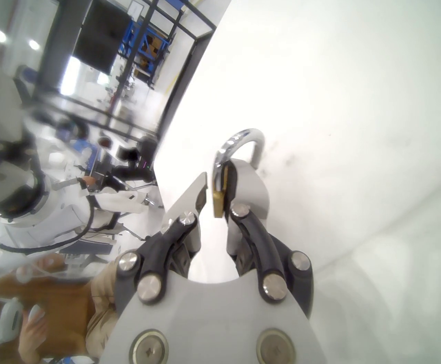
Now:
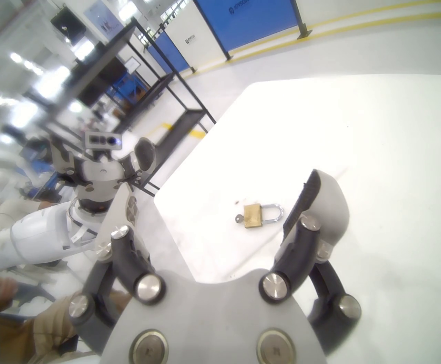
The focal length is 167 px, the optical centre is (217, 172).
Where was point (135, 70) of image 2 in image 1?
[141, 16]
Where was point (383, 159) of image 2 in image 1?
out of view
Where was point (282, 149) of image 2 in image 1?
[353, 10]
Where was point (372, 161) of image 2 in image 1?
out of view
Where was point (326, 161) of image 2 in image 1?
out of view
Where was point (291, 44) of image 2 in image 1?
out of view
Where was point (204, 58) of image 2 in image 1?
out of view
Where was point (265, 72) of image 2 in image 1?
out of view
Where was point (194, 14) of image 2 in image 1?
out of view
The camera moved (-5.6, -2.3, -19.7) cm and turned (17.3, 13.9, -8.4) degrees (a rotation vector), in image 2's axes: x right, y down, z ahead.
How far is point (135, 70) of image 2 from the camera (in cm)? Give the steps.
Same point in image 1: (141, 16)
Lens distortion: too large to triangulate
Depth by eye ≈ 341.1 cm
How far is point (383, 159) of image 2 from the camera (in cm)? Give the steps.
Same point in image 1: out of view, so can't triangulate
Depth by eye ≈ 24.7 cm
